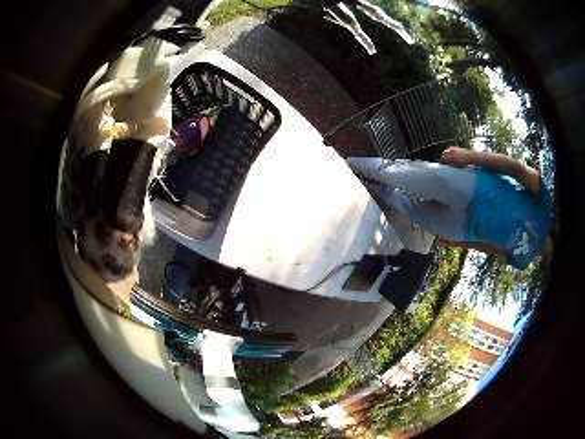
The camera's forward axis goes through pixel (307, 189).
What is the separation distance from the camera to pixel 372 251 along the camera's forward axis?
2.544 feet

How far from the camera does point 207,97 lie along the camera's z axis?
29.2cm

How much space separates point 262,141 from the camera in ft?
1.121

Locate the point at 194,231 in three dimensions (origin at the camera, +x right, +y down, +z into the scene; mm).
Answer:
(-263, 69, 270)

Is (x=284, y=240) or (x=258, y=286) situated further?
(x=258, y=286)

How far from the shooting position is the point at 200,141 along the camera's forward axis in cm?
27.6

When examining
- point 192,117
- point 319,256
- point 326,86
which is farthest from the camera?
point 326,86

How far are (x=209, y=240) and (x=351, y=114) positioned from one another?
1462 mm

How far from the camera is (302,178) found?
19.48 inches

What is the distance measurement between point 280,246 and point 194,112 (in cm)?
53.5

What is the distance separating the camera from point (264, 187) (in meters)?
0.438

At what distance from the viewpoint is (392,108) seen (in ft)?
2.818

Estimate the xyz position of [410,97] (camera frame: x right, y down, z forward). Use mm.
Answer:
(783, -775, 687)

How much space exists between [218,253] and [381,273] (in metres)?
1.054

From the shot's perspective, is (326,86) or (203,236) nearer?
(203,236)

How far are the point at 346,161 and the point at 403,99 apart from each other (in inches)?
27.39

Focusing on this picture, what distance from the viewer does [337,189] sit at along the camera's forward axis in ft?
1.888

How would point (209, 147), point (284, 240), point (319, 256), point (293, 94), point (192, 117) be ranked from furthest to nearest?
point (293, 94), point (319, 256), point (284, 240), point (209, 147), point (192, 117)

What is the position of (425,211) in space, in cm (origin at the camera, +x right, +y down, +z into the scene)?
(70.6, 5.2, 64.4)

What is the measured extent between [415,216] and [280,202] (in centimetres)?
80.6

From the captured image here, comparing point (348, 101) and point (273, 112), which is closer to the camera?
point (273, 112)

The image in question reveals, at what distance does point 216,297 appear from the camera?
17.31 inches

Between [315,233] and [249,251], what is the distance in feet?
0.869
